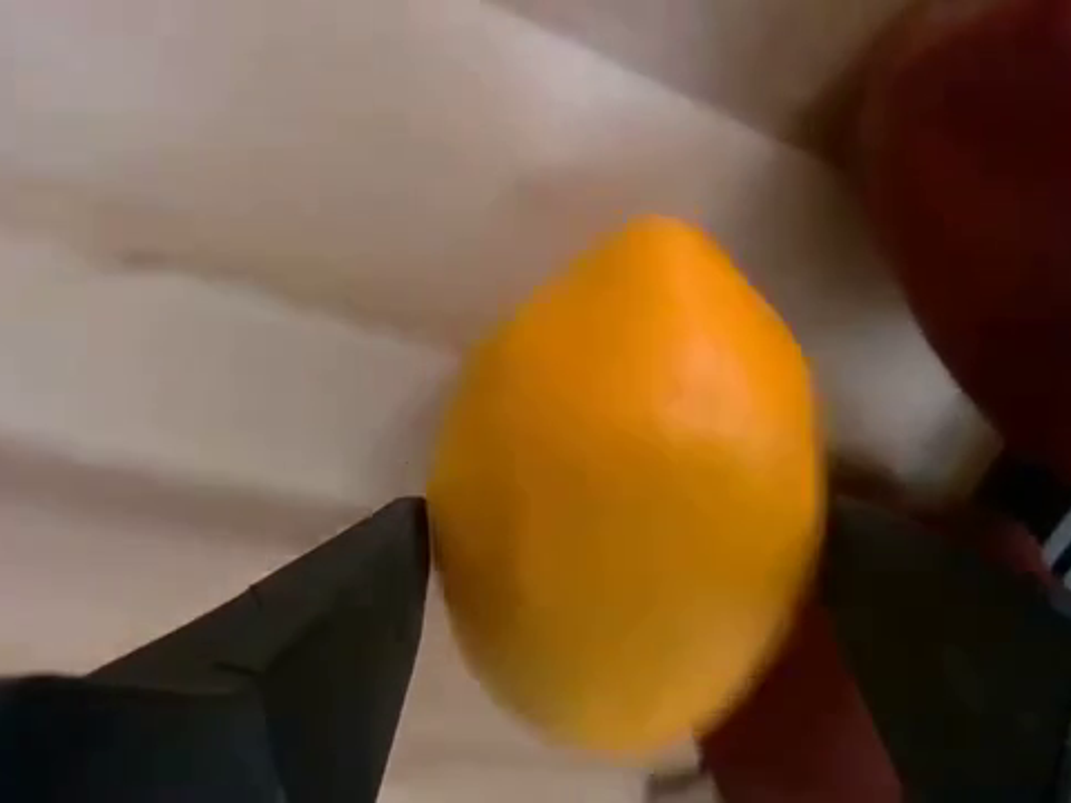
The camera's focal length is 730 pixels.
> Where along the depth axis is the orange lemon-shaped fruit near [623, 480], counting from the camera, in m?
0.092 m
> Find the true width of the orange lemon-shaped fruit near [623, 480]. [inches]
2.6 in
